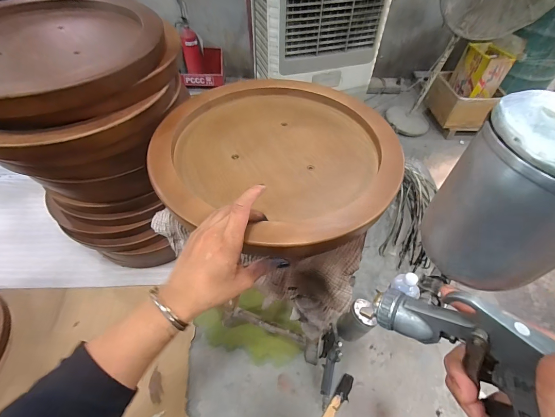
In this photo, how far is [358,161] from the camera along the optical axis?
1.591ft

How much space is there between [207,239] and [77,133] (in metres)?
0.356

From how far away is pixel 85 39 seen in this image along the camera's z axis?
0.584m

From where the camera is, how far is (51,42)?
56.9cm

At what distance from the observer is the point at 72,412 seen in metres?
0.266

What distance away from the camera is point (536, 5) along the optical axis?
1.714 m

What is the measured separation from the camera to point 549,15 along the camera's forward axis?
1.914 m

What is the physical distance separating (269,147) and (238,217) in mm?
235

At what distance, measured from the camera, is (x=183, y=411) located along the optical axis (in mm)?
738

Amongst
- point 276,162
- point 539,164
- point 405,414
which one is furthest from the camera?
point 405,414

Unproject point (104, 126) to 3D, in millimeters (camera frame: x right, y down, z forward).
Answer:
(-306, -147, 514)

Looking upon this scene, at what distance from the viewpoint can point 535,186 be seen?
126 mm

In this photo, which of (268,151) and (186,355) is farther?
(186,355)

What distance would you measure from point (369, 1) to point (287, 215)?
180.1cm

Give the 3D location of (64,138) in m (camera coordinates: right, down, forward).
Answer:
(-0.353, -0.116, 0.483)

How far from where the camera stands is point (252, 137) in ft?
1.760

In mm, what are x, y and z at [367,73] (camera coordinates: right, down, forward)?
(620, -933, 1975)

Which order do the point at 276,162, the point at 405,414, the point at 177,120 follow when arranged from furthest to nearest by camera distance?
the point at 405,414 → the point at 177,120 → the point at 276,162

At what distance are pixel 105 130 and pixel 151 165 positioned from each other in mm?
143

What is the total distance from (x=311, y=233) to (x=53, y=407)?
1.014 ft

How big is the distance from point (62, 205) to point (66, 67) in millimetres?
420

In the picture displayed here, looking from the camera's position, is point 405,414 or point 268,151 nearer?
point 268,151

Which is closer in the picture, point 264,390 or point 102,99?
point 102,99
